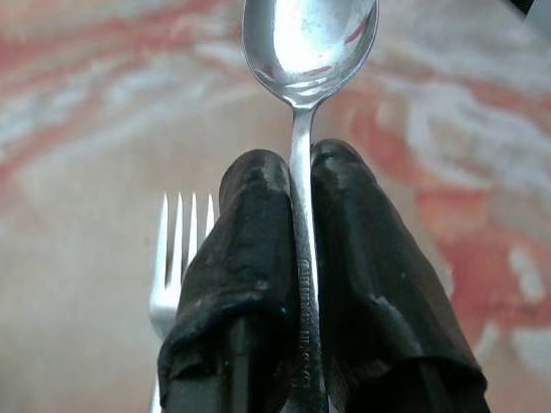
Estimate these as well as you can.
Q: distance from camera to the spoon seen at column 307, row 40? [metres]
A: Around 0.119 m.
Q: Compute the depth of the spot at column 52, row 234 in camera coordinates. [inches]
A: The depth is 6.9 in.
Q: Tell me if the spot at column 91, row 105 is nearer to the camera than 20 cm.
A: no
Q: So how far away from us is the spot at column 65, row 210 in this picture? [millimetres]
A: It's about 184 mm away.
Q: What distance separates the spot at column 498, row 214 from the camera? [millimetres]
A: That's 186 mm.
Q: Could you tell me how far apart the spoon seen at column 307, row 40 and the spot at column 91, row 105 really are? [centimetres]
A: That's roughly 16.4 cm.
